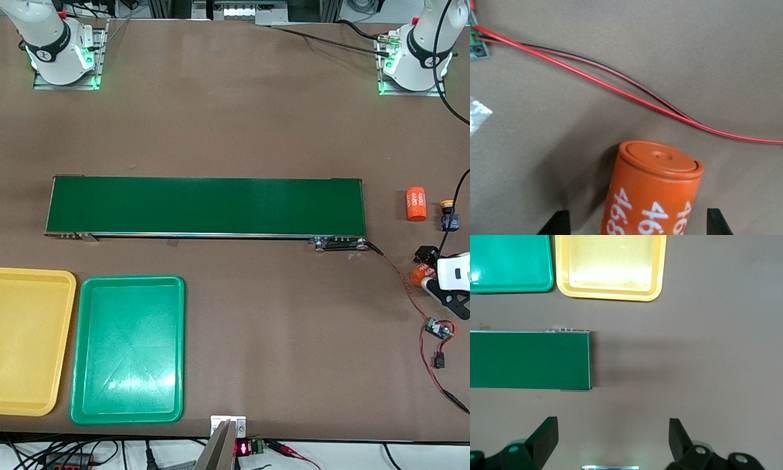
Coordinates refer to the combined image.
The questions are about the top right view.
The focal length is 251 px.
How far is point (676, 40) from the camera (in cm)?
14.1
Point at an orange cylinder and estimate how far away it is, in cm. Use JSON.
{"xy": [649, 217], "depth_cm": 11.5}
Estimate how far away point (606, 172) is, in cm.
14.9
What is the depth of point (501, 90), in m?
0.125
